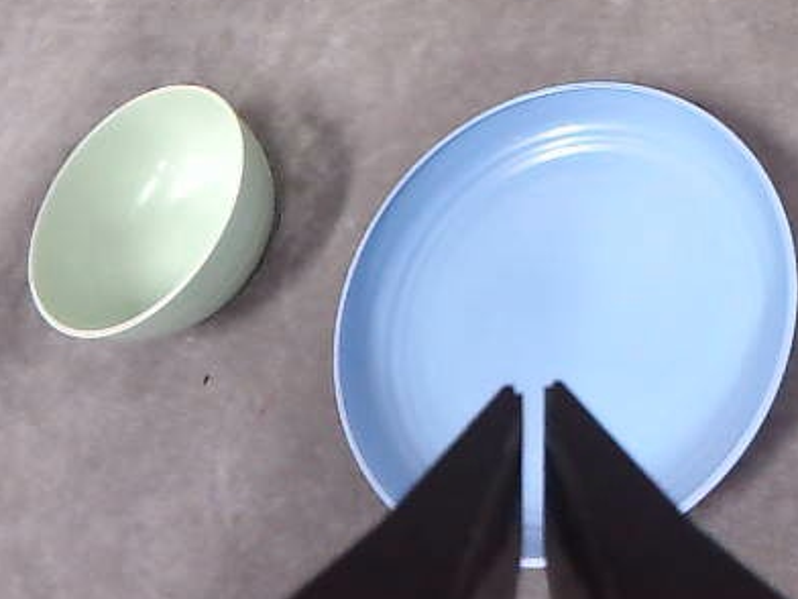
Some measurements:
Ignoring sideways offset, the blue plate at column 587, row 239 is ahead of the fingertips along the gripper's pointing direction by 26 cm.
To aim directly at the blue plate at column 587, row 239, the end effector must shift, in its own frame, down.
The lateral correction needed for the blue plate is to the right.
